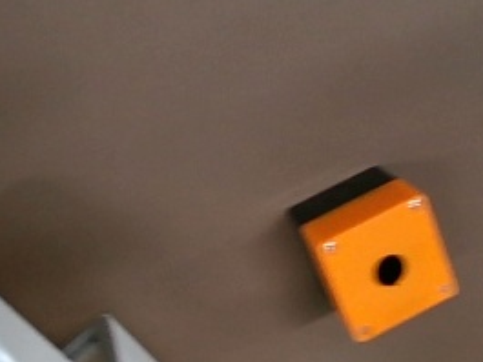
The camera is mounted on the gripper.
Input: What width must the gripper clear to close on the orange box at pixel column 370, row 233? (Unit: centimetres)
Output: about 7.8 centimetres
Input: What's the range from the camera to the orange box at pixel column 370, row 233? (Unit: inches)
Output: about 16.8 inches
